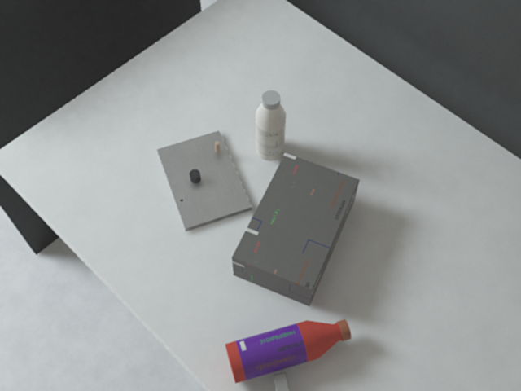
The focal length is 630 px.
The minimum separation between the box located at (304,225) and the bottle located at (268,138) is 1.3 inches.
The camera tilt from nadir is 31°.
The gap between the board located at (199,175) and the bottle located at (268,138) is 1.9 inches.
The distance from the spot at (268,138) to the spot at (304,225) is 6.9 inches.
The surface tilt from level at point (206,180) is 0°.
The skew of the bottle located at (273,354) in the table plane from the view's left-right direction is 16°.
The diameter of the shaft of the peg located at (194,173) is 0.7 inches.
